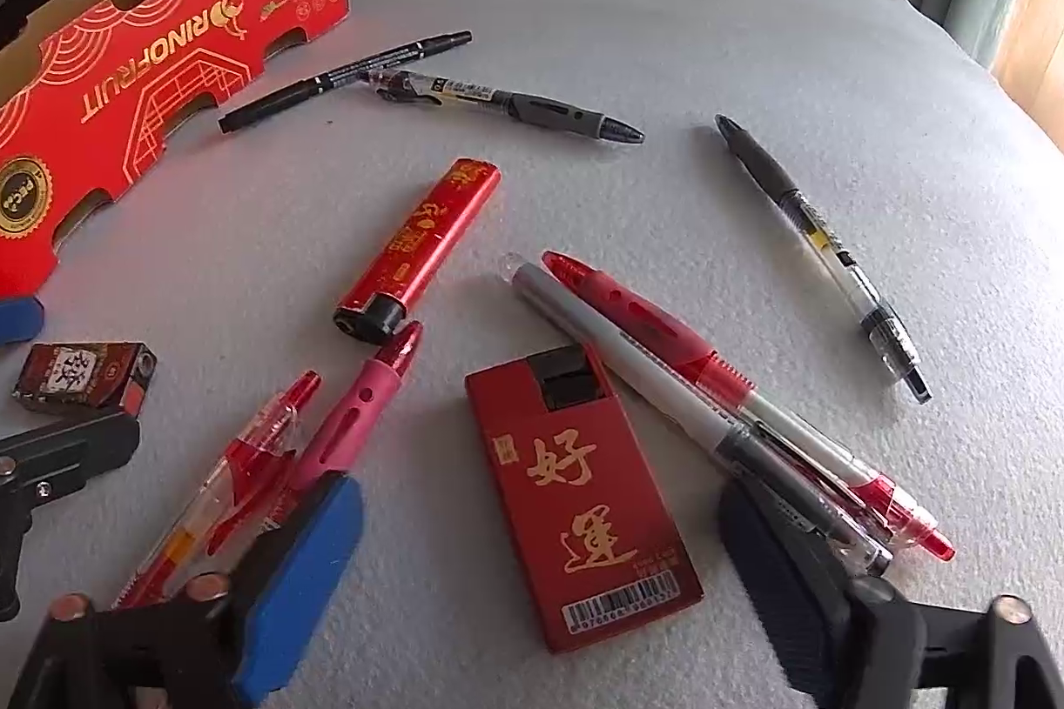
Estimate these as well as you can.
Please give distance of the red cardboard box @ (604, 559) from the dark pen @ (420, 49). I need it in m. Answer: 0.25 metres
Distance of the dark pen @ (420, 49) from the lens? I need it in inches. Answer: 10 inches
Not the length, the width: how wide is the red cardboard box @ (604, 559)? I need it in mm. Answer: 33 millimetres
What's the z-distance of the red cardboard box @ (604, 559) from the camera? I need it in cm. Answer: 10 centimetres
